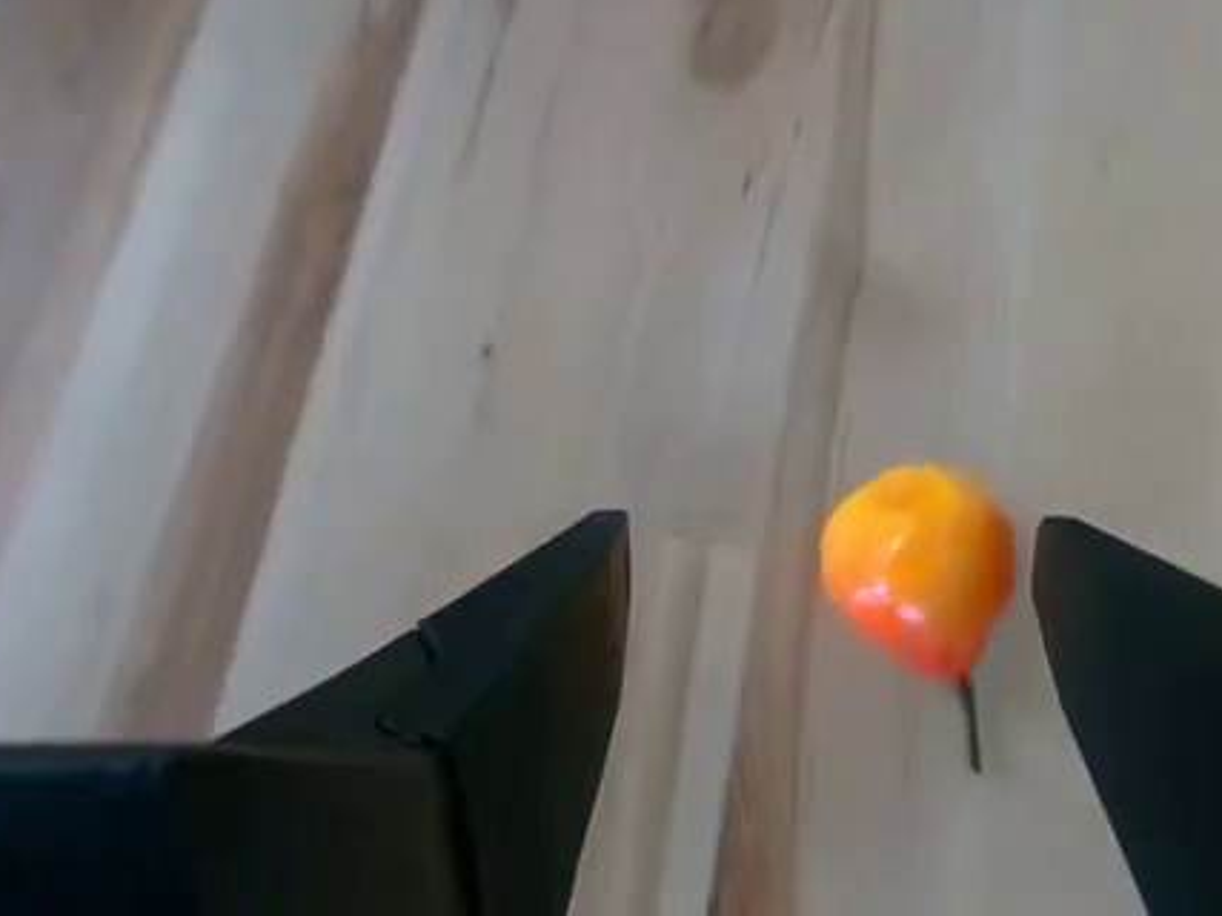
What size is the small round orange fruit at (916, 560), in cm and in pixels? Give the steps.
Real size ≈ 3.1 cm
Opposite edges: (830, 517), (1004, 604)
Apparent size = √((1004 - 830)² + (604 - 517)²) = 195 px
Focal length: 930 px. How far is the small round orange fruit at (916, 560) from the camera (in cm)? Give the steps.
Depth = focal length × real size / apparent size = 930 × 3.1 / 195 = 14.8 cm
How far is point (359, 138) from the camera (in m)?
0.19
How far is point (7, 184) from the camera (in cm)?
17.8
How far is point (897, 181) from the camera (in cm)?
19.1
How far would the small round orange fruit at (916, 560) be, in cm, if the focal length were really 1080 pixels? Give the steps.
Depth = focal length × real size / apparent size = 1080 × 3.1 / 195 = 17.2 cm
